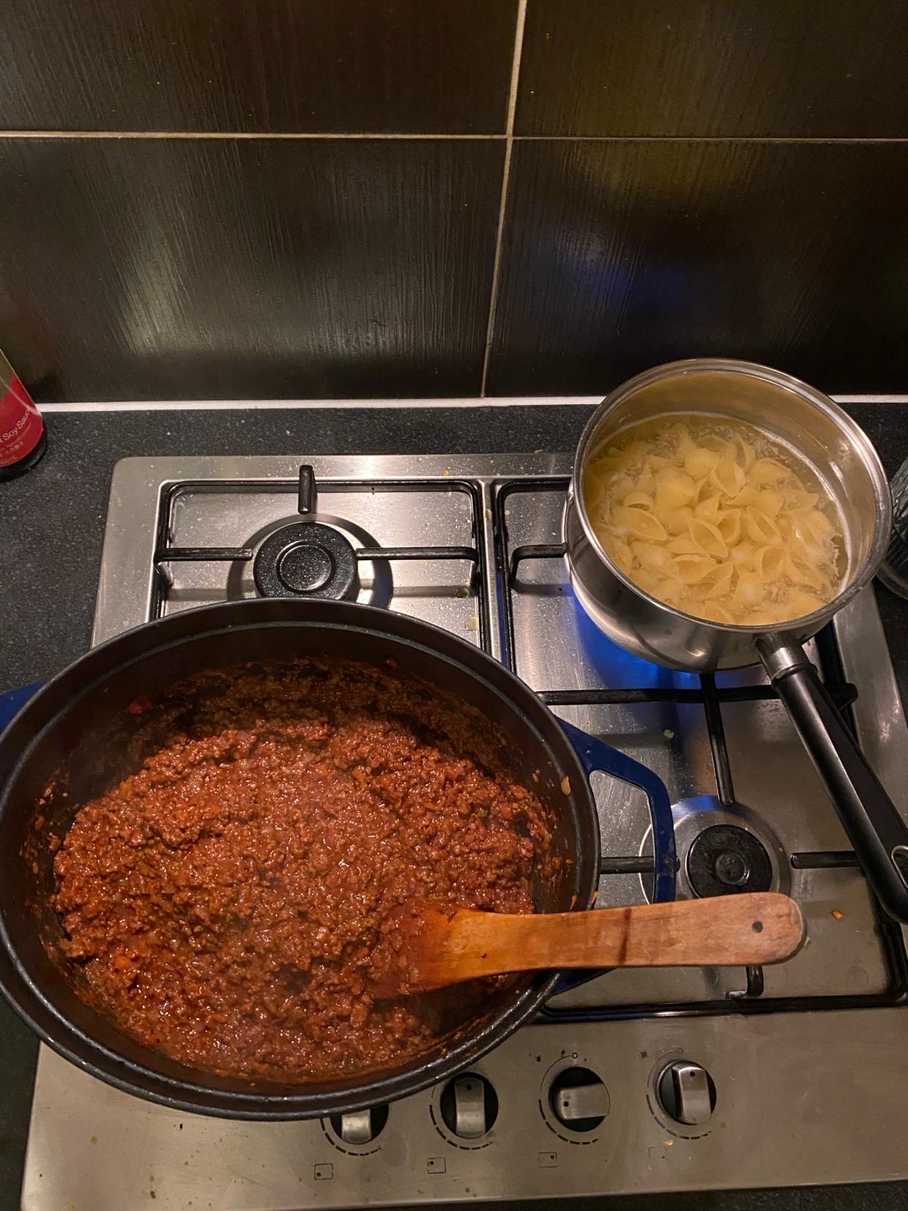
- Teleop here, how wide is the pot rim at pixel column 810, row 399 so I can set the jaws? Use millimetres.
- Approximately 202 millimetres.
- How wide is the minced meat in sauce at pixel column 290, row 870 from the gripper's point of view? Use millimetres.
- Close to 259 millimetres.
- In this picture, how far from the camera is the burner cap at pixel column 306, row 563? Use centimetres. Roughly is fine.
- Estimated at 72 centimetres.
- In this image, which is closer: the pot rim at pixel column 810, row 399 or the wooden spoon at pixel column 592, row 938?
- Pretty sure it's the wooden spoon.
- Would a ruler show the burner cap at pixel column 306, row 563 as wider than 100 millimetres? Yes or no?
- No.
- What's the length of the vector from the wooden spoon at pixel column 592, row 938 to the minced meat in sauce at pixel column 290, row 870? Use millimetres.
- That's roughly 208 millimetres.
